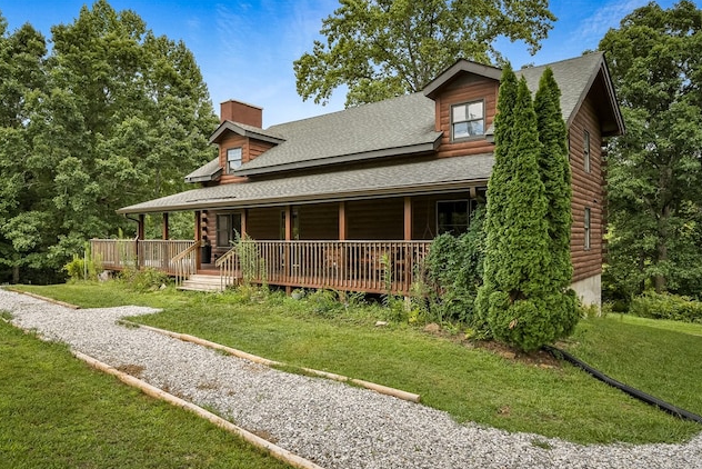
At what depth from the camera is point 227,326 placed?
862 cm

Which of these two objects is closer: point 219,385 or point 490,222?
point 219,385

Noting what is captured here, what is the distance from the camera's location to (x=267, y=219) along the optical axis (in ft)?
54.6

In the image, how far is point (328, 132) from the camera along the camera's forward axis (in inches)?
651

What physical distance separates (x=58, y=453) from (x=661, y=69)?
85.4ft

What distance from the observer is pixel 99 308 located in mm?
10432

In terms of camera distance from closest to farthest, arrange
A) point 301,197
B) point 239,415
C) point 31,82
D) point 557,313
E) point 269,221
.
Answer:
point 239,415 < point 557,313 < point 301,197 < point 269,221 < point 31,82

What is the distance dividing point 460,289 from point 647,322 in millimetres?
9052

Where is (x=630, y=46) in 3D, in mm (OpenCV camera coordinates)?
(13336, -8991, 20788)

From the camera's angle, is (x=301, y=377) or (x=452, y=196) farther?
(x=452, y=196)

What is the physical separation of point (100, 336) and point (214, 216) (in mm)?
10807

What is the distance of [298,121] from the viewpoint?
19.3 meters

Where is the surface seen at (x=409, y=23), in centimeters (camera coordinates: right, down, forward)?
(343, -1239, 2559)

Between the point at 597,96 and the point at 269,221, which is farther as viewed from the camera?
the point at 269,221

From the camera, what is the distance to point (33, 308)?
1008cm

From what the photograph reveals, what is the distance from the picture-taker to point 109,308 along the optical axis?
1049 centimetres

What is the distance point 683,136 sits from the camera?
18687mm

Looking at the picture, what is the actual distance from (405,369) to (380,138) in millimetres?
9183

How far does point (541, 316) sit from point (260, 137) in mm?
13459

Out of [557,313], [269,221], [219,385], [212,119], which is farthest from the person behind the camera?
[212,119]

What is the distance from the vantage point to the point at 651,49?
20055mm

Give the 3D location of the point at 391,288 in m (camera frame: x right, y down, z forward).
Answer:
(0.91, 1.21, 9.79)

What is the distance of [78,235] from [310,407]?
22.1 meters
